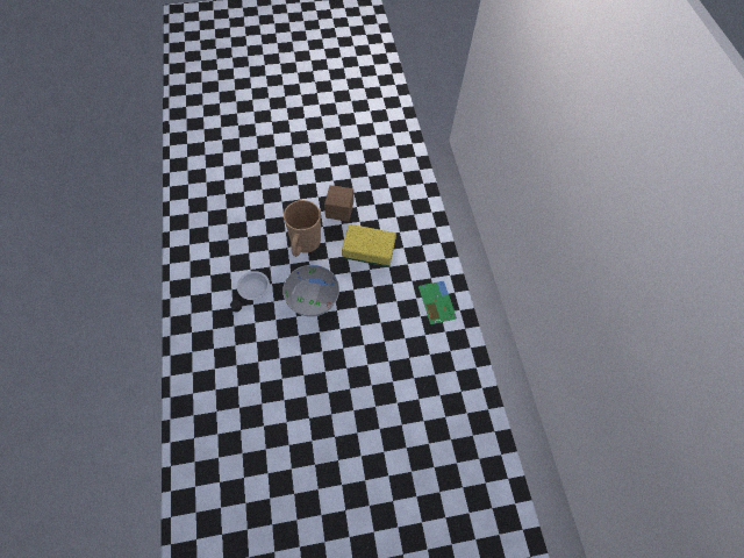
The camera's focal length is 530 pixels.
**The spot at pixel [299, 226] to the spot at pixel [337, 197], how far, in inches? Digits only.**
3.9

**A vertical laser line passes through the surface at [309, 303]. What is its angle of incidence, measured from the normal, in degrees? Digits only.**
0

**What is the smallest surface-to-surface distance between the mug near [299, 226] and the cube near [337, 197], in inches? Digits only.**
1.4

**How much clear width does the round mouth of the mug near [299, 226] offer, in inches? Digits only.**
2.6

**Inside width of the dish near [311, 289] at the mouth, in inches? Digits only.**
4.1

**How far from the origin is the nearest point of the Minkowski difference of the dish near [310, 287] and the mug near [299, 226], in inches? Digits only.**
1.0

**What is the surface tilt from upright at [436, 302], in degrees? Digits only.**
90

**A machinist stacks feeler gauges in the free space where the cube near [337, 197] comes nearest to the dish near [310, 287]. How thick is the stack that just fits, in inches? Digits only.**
5.3

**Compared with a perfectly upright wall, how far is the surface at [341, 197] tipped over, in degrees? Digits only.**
90

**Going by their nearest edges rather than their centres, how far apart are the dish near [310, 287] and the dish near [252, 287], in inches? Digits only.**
1.4

